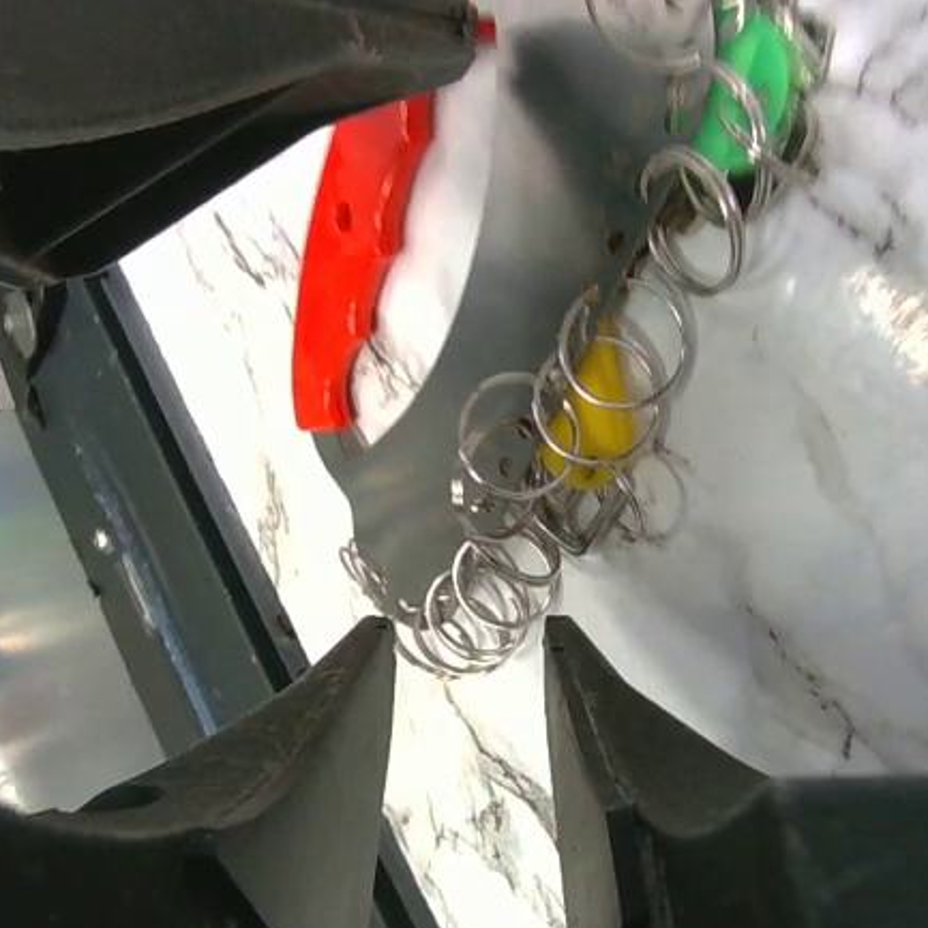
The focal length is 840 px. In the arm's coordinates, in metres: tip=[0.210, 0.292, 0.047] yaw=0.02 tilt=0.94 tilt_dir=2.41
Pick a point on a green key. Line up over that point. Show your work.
Green key: pixel (759, 50)
Going straight down, the gripper lands at: (588, 578)
Gap right in the picture ≈ 0.034 m
Gap up in the picture ≈ 0.090 m
Picture right, in the arm's axes = (cos(yaw), sin(yaw)) = (cos(0.02), sin(0.02)) = (1.000, 0.020)
Picture up, in the arm's axes = (-sin(yaw), cos(yaw)) = (-0.020, 1.000)
Move = gap right × picture right + gap up × picture up = 0.034 × (1.000, 0.020) + 0.090 × (-0.020, 1.000) = (0.032, 0.091) m
New position = tip + move = (0.210, 0.292) + (0.032, 0.091) = (0.242, 0.383) m
Distance to move = √(0.032² + 0.091²) = 0.096 m
Lined up to begin with (within 0.02 m)? 0.096 ≥ 0.02, so no
